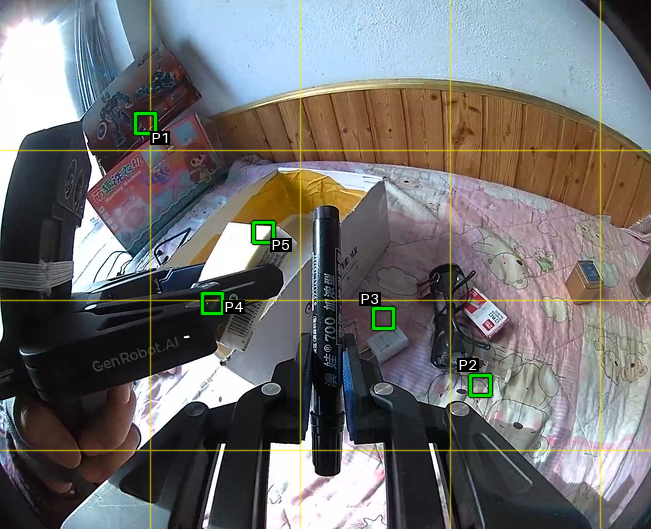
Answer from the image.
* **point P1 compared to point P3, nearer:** point P3
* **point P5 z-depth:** 14.1 centimeters
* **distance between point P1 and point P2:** 106.0 centimeters
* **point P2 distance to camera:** 22.5 centimeters
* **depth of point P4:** 9.8 centimeters
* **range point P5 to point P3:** 22.5 centimeters
